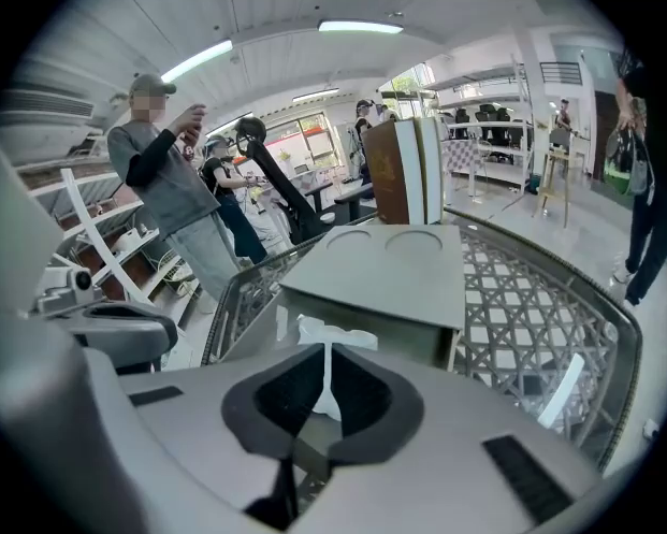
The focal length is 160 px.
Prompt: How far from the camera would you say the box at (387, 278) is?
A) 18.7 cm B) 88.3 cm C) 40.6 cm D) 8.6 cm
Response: A

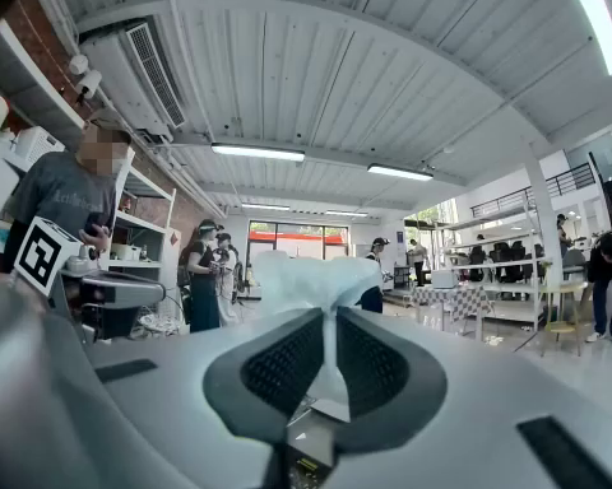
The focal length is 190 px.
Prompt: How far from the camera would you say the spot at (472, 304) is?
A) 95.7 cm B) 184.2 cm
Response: B

